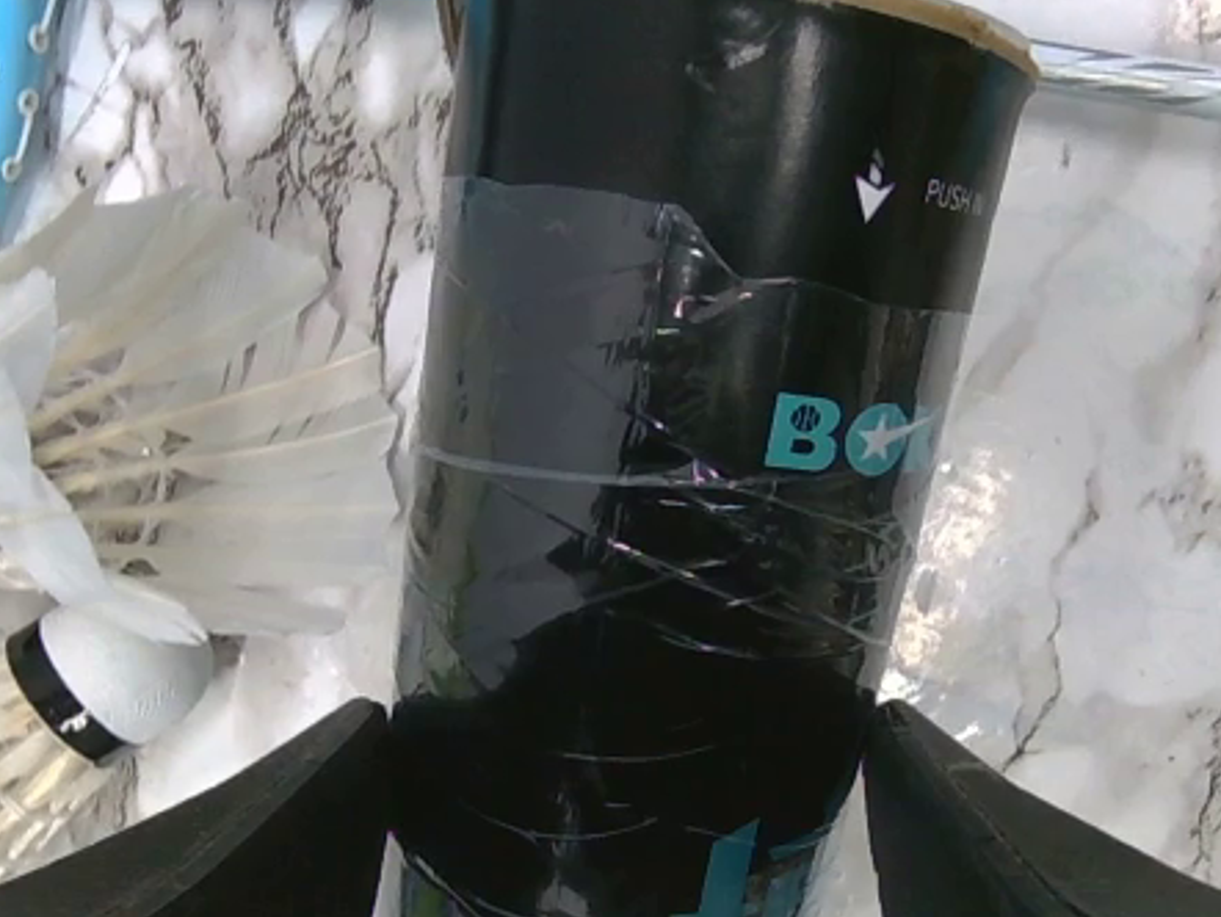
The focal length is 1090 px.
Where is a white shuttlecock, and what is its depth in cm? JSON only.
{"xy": [150, 443], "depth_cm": 17.9}
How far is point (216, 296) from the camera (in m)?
0.17
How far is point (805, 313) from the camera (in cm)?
10.5
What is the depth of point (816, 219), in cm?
10.3
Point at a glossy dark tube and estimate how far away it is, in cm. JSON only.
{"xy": [697, 343], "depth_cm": 10.5}
